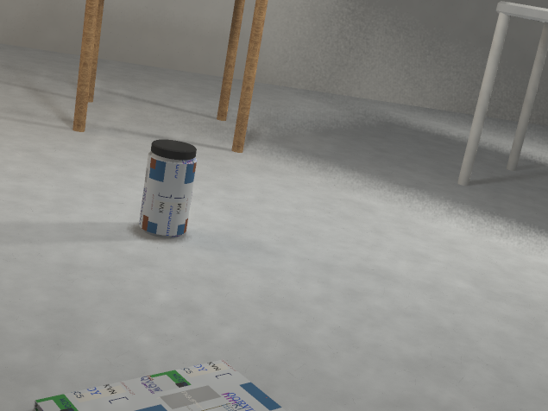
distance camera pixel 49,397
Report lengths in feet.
2.4 feet
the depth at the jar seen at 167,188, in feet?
4.0 feet
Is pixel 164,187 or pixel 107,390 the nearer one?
pixel 107,390
